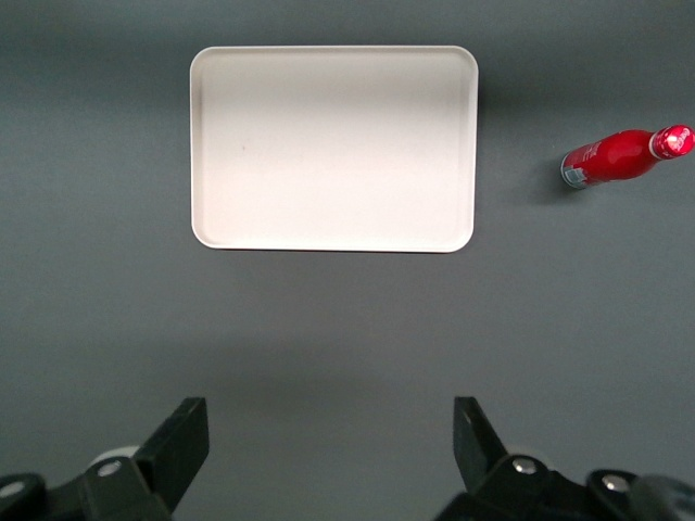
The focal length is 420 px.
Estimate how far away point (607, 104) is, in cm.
53.8
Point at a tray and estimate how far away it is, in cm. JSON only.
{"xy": [327, 147], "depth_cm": 55.5}
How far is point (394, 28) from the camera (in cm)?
54.2
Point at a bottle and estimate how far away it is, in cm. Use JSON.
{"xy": [623, 156], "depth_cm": 42.1}
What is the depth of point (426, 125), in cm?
54.7
